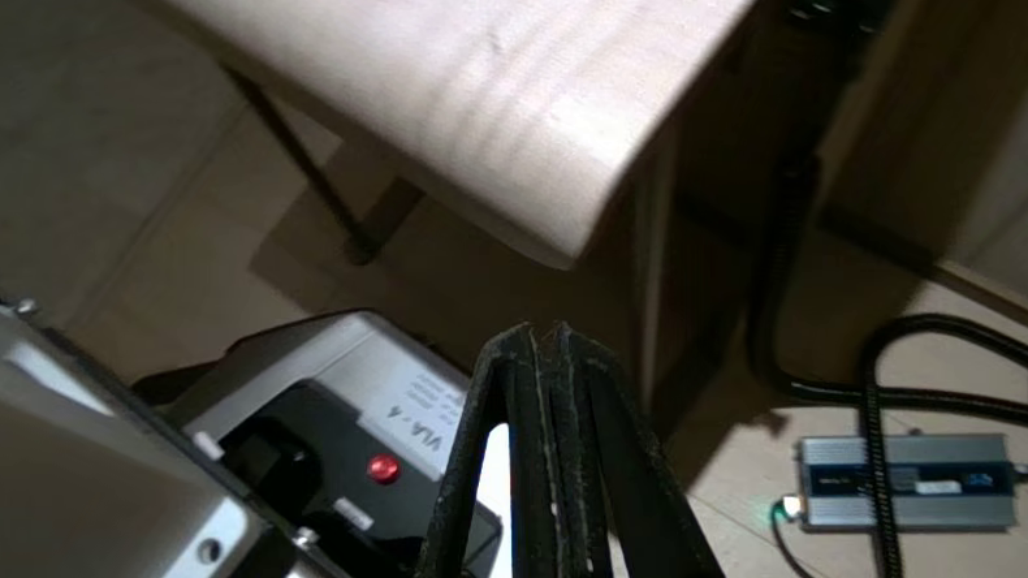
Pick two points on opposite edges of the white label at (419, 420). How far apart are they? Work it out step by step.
True size: about 8.6 cm
Opposite edges: (398, 450), (447, 383)
Apparent size = sqrt((447 - 398)^2 + (450 - 383)^2) = 83 px
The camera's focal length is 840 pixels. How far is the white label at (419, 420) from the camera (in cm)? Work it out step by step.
Depth = focal length * true size / apparent size = 840 * 8.6 / 83 = 87.0 cm
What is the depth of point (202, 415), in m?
0.906
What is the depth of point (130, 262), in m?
1.367
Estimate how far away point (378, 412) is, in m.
0.882
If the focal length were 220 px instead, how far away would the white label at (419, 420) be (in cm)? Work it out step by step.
Depth = focal length * true size / apparent size = 220 * 8.6 / 83 = 22.8 cm
